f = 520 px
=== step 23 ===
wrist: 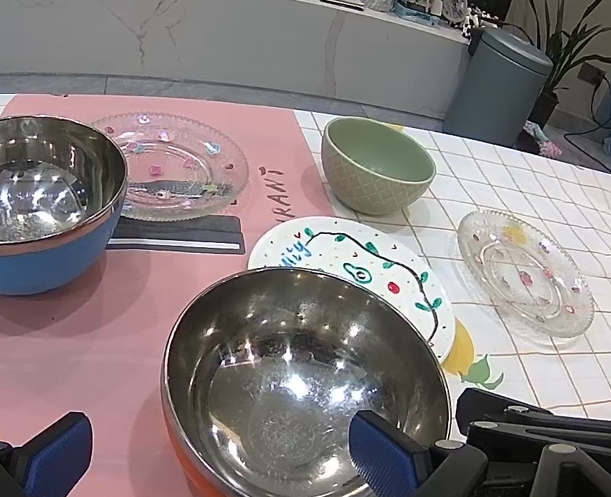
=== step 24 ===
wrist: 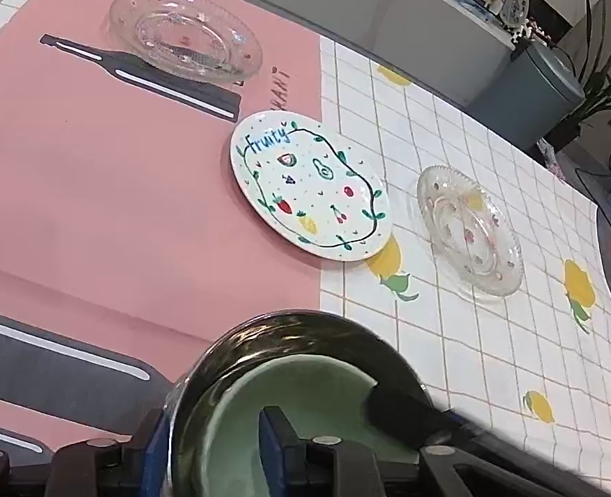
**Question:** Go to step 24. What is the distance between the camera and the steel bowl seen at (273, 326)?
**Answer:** 19.5 centimeters from the camera.

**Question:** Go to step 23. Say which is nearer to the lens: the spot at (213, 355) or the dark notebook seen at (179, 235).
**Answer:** The spot at (213, 355) sits closer.

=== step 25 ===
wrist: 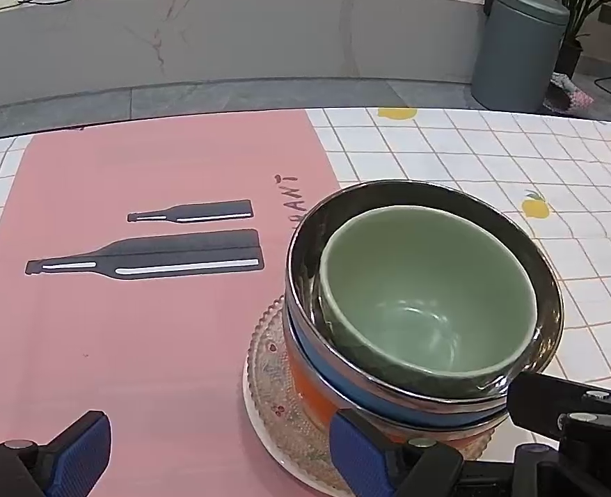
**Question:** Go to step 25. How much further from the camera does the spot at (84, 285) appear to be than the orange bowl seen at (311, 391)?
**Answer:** The gap is 13.1 centimeters.

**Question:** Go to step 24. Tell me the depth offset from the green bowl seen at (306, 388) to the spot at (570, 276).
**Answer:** It's 40.3 centimeters farther away.

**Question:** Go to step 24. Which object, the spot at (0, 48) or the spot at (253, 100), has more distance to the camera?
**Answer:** The spot at (253, 100) is the more distant one.

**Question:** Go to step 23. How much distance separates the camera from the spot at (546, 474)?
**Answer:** It's roughly 8.2 centimeters from the lens.

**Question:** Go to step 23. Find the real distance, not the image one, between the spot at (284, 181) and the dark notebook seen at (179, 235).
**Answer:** That's roughly 12.0 centimeters.

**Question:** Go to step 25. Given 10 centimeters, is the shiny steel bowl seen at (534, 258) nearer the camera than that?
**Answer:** No.

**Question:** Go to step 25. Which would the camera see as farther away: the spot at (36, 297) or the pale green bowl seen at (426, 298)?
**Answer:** My answer is the spot at (36, 297).

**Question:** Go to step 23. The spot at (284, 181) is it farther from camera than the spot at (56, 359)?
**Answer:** Yes.

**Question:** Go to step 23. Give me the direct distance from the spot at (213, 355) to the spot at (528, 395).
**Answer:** Roughly 23.7 centimeters in a straight line.

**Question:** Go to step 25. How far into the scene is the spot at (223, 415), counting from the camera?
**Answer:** It's about 27.7 centimeters away.

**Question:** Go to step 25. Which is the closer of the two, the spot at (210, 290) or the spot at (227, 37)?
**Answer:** The spot at (210, 290) is nearer.

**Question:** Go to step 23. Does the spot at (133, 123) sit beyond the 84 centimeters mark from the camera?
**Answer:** No.

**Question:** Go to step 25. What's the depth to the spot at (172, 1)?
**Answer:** Somewhere near 125.1 centimeters.

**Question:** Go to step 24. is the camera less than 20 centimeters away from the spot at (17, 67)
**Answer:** No.

